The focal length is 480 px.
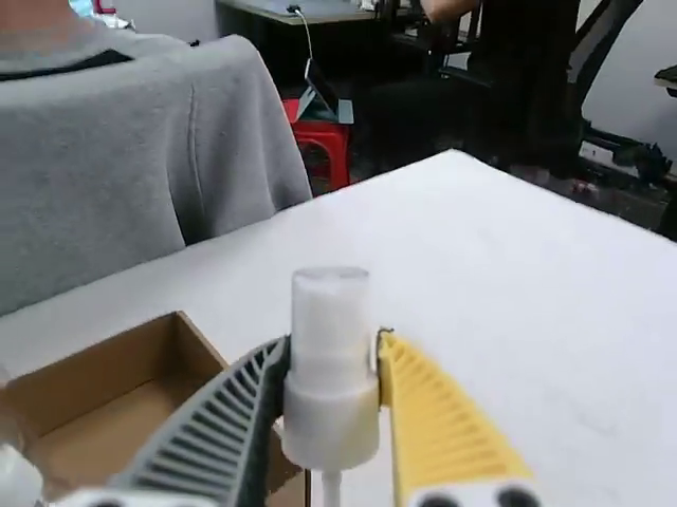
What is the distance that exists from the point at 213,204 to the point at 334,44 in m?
1.854

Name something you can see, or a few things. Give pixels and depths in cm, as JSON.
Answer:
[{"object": "cardboard box", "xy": [105, 371], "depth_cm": 33.1}, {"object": "tabletop", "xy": [507, 275], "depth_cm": 48.5}]

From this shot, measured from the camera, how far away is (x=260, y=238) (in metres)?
0.525

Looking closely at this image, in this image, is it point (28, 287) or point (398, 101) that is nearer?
point (28, 287)

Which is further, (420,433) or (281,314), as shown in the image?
(281,314)

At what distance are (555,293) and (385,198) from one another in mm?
238

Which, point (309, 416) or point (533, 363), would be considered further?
point (533, 363)

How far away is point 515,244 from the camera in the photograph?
53.0cm

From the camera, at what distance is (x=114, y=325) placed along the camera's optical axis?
0.409 metres

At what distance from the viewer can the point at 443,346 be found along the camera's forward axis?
0.400 m

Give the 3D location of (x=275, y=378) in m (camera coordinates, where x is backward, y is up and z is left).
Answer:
(-0.118, -0.031, 0.016)

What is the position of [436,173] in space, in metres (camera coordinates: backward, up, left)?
(-0.673, 0.114, -0.135)

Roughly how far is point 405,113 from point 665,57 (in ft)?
3.387

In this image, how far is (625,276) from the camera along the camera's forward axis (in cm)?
48.9

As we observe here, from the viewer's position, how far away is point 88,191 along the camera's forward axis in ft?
1.292

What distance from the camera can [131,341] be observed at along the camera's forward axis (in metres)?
0.334

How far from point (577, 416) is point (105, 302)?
400mm

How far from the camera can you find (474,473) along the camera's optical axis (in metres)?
0.081
